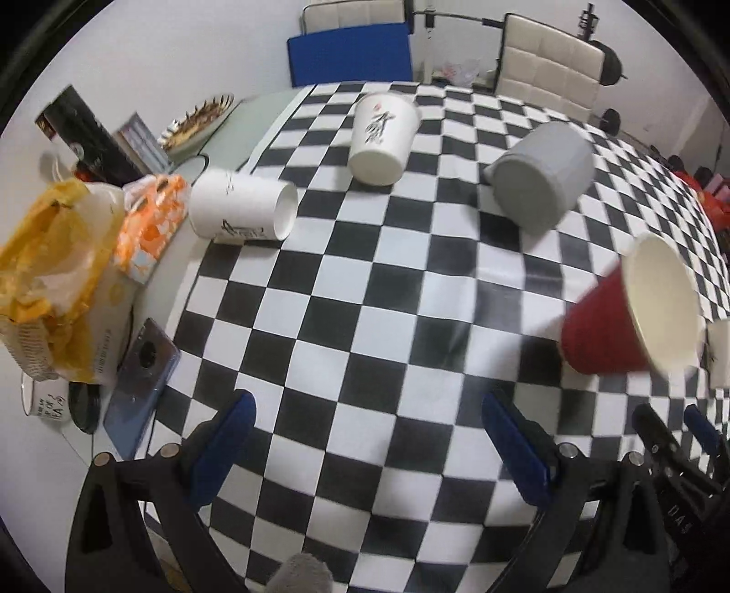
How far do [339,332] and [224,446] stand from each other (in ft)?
0.461

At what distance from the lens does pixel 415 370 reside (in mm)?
201

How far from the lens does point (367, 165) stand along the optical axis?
235 mm

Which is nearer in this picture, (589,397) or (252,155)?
(589,397)

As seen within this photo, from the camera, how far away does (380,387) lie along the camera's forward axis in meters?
0.199

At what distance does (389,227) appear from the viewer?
245mm

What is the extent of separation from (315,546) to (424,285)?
0.230 m

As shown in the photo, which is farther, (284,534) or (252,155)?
(252,155)

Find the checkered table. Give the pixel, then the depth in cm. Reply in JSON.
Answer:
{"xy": [365, 319], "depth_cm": 21.7}

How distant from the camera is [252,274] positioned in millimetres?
243

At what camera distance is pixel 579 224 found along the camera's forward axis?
22.9 cm

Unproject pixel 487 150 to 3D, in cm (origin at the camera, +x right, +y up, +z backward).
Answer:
(14.4, 18.9, -27.3)

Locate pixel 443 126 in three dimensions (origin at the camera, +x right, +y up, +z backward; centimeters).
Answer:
(9.9, 23.5, -29.5)

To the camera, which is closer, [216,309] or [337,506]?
[337,506]

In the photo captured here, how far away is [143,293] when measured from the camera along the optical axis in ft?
0.840

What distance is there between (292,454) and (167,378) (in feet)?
0.472

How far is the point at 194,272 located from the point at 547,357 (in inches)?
13.44

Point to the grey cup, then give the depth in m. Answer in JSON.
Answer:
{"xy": [539, 178], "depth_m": 0.171}

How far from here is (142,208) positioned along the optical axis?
234 millimetres
